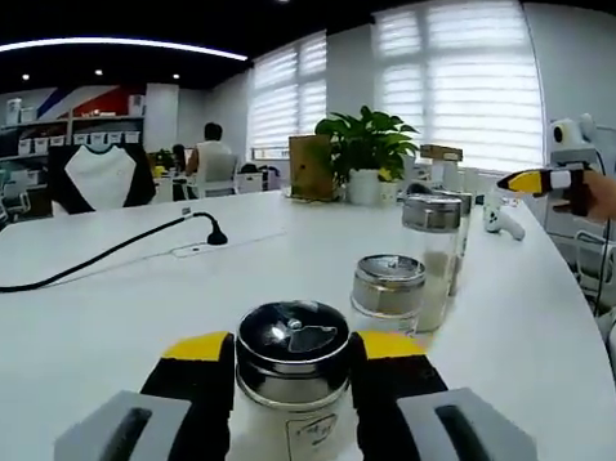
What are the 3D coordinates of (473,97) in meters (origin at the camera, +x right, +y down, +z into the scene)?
(1.476, -1.136, 1.844)

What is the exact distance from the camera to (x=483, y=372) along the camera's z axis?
0.518 feet

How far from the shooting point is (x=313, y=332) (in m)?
0.10

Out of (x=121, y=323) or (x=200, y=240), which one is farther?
(x=200, y=240)

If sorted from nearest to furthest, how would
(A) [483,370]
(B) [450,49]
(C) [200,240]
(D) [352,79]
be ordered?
(A) [483,370], (C) [200,240], (B) [450,49], (D) [352,79]

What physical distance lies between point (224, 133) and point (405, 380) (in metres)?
5.10

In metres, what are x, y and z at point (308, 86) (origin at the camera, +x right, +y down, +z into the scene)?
(0.024, -1.838, 3.136)

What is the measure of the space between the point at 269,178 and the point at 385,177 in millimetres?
2766

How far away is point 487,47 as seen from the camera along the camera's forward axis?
158.9cm

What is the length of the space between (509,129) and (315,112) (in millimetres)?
2259

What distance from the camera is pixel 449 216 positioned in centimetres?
19.7

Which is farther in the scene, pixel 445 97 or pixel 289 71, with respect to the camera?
pixel 289 71

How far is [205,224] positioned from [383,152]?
64.2cm

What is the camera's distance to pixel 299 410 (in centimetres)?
8.5

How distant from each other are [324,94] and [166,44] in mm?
2186

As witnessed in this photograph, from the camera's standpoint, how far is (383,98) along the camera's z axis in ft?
8.05

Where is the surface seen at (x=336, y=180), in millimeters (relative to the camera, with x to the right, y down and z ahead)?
(108, -182, 986)

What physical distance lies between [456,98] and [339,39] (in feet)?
5.16

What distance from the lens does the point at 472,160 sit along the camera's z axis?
2002mm

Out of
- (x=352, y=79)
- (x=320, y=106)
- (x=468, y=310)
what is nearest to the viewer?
(x=468, y=310)

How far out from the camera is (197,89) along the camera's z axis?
4.66 m

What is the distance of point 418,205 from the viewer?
0.680 ft

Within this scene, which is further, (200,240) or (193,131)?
(193,131)
